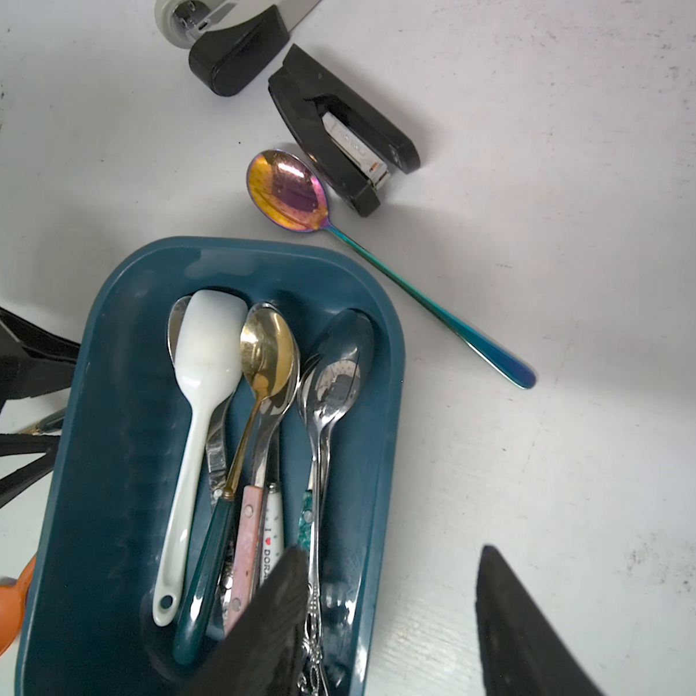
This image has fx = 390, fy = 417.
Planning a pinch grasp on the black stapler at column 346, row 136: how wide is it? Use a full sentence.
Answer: The black stapler at column 346, row 136 measures 4.5 cm across.
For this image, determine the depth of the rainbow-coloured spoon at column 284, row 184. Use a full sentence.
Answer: The z-distance from the camera to the rainbow-coloured spoon at column 284, row 184 is 23.6 cm.
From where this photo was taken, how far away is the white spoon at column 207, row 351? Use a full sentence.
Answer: From where the picture was taken, the white spoon at column 207, row 351 is about 22.7 cm away.
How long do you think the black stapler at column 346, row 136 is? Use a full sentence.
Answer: The maximum extent of the black stapler at column 346, row 136 is roughly 9.4 cm.
